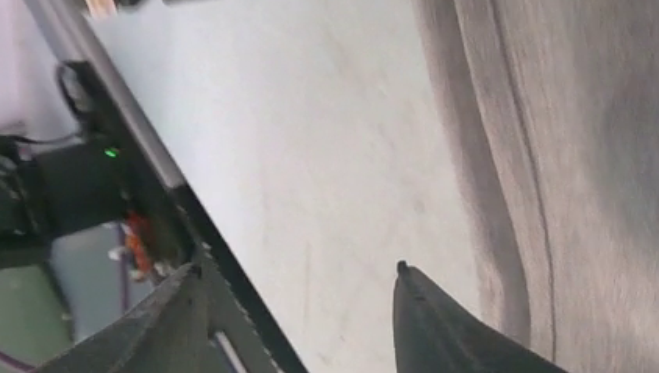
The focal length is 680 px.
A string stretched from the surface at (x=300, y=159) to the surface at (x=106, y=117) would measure 237 millimetres.
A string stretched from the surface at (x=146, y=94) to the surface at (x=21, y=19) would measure 315 millimetres.
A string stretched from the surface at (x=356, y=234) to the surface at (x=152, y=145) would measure 216 millimetres.
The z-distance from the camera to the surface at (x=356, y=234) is 275 millimetres.
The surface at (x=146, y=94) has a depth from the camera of 434 millimetres.
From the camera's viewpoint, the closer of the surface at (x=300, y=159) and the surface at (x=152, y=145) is the surface at (x=300, y=159).
